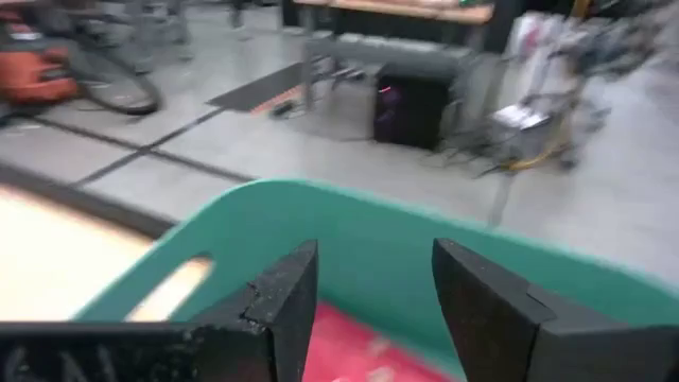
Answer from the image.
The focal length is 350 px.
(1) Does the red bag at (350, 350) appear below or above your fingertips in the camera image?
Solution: Below
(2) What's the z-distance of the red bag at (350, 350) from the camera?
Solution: 24.4 centimeters
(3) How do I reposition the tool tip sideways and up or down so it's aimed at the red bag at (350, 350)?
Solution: Left: 0.4 centimeters, down: 13.5 centimeters
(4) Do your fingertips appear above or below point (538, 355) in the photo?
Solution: Above
